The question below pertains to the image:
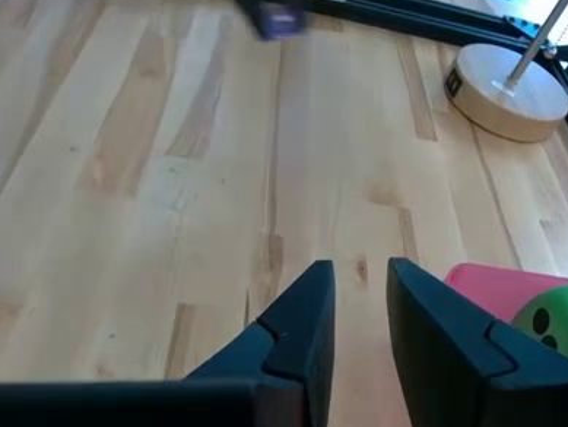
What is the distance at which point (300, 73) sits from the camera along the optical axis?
1.637 ft

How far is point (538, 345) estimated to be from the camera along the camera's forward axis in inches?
2.54

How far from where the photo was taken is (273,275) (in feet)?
1.114

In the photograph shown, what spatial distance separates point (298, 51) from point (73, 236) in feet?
1.034

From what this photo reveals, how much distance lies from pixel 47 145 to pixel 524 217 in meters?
0.411

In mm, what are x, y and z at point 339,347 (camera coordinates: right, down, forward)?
(37, 88, 314)

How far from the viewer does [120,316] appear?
11.90 inches

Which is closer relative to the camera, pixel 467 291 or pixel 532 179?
pixel 467 291

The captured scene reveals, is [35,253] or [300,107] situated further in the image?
[300,107]

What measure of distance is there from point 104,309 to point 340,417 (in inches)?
6.24

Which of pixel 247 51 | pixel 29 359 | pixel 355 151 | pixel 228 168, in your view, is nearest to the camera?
pixel 29 359

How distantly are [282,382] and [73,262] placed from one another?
295 mm

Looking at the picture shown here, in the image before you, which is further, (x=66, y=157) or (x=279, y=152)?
(x=279, y=152)

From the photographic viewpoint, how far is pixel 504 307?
1.042ft

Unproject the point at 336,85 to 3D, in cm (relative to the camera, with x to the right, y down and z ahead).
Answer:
(5.6, -13.5, 49.9)

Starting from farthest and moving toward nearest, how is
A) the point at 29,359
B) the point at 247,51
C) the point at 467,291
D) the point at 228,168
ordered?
the point at 247,51, the point at 228,168, the point at 467,291, the point at 29,359

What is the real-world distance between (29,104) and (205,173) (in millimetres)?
153

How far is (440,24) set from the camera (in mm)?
600

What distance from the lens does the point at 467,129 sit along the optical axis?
0.496 metres

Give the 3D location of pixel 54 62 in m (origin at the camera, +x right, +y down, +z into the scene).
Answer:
(-0.202, -0.134, 0.436)

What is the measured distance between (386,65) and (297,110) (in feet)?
0.504

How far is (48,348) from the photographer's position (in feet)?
0.930

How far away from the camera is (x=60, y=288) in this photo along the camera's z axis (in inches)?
12.07
